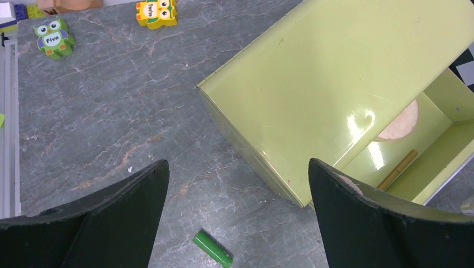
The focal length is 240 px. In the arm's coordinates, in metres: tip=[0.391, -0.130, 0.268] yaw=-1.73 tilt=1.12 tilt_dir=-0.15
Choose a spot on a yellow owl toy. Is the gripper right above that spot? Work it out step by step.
Yellow owl toy: pixel (155, 10)
Spot straight below the gripper: (242, 182)
Error right in the image ≈ -0.154 m
Error up in the image ≈ 0.307 m
Image right, in the arm's axes = (cos(yaw), sin(yaw)) = (cos(-1.73), sin(-1.73)) = (-0.159, -0.987)
Image up, in the arm's axes = (-sin(yaw), cos(yaw)) = (0.987, -0.159)
Move = error right × image right + error up × image up = -0.154 × (-0.159, -0.987) + 0.307 × (0.987, -0.159) = (0.327, 0.103) m
New position = tip + move = (0.391, -0.130) + (0.327, 0.103) = (0.718, -0.027) m
Length of the move = √(0.327² + 0.103²) = 0.343 m
Lined up (within 0.02 m)? 0.343 ≥ 0.02, so no
